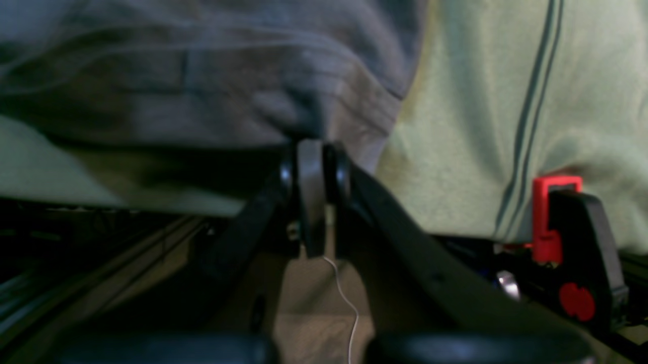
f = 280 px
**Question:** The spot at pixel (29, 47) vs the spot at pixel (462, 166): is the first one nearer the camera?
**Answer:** yes

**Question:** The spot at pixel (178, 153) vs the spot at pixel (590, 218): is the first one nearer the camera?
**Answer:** yes

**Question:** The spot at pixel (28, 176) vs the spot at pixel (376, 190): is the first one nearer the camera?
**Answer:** no

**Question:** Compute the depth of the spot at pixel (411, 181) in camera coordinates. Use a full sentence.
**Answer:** From the viewpoint of this photo, the spot at pixel (411, 181) is 16.2cm away.

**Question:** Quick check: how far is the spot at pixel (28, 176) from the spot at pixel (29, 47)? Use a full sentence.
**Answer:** As the crow flies, the spot at pixel (28, 176) to the spot at pixel (29, 47) is 5.9cm.

